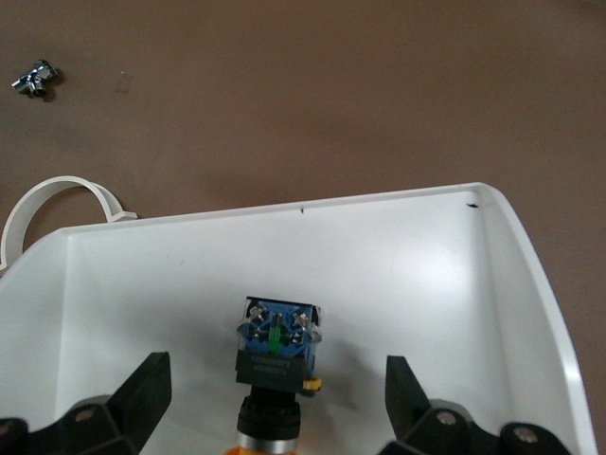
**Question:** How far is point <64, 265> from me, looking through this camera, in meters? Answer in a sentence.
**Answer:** Measured from the camera, point <64, 265> is 0.239 m away.

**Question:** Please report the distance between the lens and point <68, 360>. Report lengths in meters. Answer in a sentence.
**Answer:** Point <68, 360> has a depth from the camera of 0.228 m.

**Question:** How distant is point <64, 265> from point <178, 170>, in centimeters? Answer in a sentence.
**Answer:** Taking depth into account, point <178, 170> and point <64, 265> are 24.1 cm apart.

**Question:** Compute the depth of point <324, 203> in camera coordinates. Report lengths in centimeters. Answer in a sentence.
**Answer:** Seen from the camera, point <324, 203> lies at a depth of 20.9 cm.

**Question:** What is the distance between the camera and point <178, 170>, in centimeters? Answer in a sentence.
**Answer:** Point <178, 170> sits 45.9 cm from the camera.

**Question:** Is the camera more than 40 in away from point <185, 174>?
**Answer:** No.

